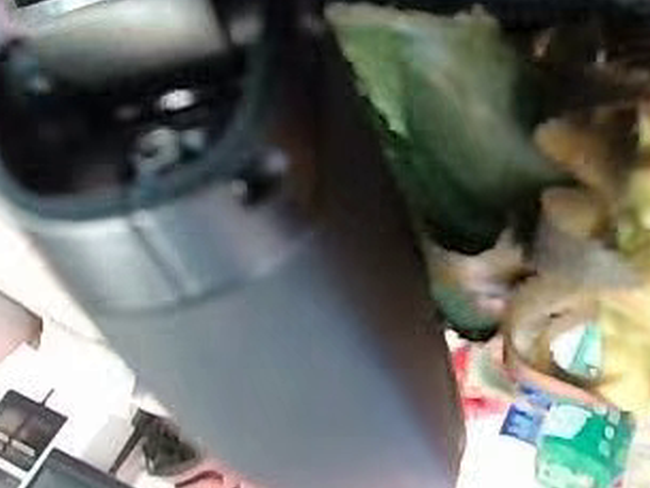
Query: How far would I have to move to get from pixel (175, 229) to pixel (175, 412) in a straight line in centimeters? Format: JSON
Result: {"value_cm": 2.9}
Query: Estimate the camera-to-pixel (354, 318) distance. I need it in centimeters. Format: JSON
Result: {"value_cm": 6.7}
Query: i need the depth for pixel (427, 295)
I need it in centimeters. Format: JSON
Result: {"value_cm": 8.0}
